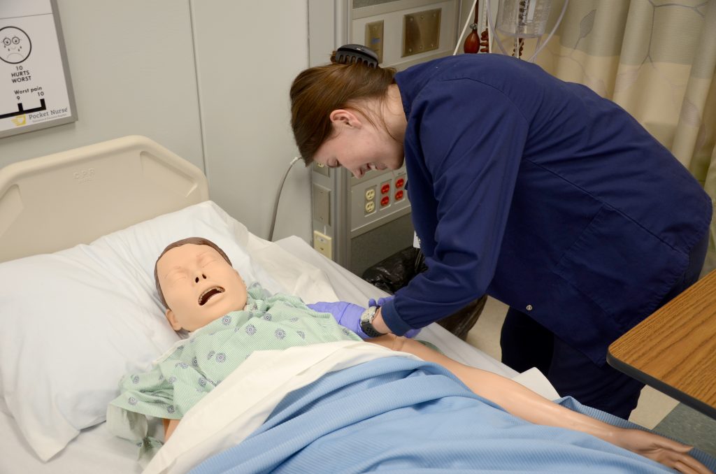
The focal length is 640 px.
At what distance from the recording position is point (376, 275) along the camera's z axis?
2561 mm

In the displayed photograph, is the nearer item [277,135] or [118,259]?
[118,259]

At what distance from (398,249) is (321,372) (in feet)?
5.47

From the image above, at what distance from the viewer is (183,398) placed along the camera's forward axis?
4.62ft

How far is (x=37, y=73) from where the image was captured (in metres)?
1.74

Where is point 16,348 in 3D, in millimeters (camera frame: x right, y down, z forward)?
(-844, 276, 1587)

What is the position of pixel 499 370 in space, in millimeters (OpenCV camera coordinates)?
(391, 370, 1774)

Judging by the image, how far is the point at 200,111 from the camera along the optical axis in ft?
7.09

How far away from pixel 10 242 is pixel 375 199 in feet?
4.48

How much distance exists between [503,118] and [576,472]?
0.66 m

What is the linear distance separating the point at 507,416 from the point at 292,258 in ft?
3.60

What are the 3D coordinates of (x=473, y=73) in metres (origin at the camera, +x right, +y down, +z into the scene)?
(0.23, -0.33, 1.29)

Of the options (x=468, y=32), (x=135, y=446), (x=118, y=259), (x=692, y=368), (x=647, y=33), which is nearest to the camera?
(x=692, y=368)

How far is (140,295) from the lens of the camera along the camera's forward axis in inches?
71.2

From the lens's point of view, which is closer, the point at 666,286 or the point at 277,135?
the point at 666,286

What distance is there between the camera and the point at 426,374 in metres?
1.44

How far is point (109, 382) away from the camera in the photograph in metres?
1.59

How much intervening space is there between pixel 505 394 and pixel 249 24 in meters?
1.47

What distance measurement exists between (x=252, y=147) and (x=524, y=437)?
5.02 ft

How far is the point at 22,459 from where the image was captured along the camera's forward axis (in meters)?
1.46

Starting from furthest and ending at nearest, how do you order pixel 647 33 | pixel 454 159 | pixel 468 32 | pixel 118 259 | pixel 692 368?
pixel 468 32, pixel 647 33, pixel 118 259, pixel 454 159, pixel 692 368

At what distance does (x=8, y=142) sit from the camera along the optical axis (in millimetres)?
1772

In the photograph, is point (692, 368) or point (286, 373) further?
point (286, 373)
